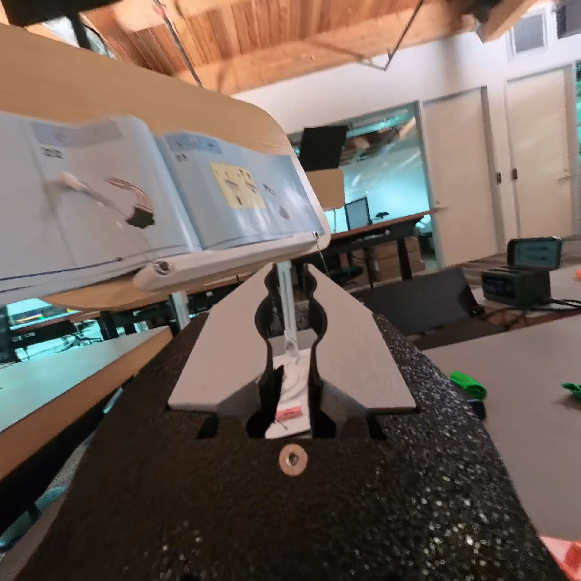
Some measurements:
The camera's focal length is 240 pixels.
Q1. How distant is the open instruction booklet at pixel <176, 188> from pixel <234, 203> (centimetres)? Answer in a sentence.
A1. Pixel <234, 203> and the open instruction booklet at pixel <176, 188> sit about 5.5 cm from each other.

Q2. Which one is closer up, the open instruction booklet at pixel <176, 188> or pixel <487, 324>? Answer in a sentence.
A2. In the depth comparison of the open instruction booklet at pixel <176, 188> and pixel <487, 324>, the closer one is the open instruction booklet at pixel <176, 188>.

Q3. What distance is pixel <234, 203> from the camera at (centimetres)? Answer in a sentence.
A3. The range from the camera to pixel <234, 203> is 25.0 cm.

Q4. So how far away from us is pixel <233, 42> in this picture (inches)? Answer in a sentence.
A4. The depth of pixel <233, 42> is 117.5 in.

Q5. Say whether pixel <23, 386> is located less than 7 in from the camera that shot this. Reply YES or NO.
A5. NO

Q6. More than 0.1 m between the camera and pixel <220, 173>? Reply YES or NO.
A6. YES

